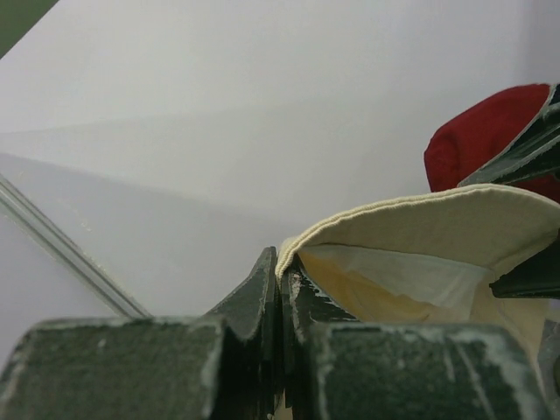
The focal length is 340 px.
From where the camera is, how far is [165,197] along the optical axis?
2.144ft

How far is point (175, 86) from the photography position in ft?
1.94

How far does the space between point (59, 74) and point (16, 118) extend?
4.60 inches

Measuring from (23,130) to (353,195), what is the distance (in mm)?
616

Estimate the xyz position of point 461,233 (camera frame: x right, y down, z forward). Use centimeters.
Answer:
(8.3, 1.1, 16.0)

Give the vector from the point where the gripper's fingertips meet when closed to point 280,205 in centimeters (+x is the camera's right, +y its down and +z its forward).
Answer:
(-0.7, -2.7, 51.7)

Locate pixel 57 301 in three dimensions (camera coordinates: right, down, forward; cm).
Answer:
(-41.2, 16.6, 61.0)

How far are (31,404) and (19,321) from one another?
2.292 feet

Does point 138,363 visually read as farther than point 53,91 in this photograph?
No

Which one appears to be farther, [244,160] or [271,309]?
[244,160]

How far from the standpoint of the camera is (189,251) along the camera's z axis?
692mm

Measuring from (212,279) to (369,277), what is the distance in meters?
0.58

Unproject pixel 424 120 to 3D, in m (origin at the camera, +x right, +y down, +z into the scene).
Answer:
(0.256, -0.164, 0.625)

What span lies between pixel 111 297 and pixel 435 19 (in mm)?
794

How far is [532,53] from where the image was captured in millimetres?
597

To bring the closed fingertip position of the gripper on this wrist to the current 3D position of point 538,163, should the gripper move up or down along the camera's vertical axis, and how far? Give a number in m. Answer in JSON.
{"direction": "up", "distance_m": 0.043}

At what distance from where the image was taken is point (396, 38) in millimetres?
581

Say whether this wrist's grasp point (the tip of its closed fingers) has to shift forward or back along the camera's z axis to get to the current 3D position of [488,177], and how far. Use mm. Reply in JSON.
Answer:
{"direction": "forward", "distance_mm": 40}

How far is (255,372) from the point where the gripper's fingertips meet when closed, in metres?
0.10

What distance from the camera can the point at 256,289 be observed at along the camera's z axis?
0.10 meters

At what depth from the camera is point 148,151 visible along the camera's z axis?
0.62 meters

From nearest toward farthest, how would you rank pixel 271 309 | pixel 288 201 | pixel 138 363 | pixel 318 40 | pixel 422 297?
1. pixel 138 363
2. pixel 271 309
3. pixel 422 297
4. pixel 318 40
5. pixel 288 201

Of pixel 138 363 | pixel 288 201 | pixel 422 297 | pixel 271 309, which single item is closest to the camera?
pixel 138 363

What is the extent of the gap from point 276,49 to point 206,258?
41.7cm

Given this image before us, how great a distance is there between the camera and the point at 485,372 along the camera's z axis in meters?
0.03

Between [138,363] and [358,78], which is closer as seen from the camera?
[138,363]

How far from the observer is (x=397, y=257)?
0.17 m
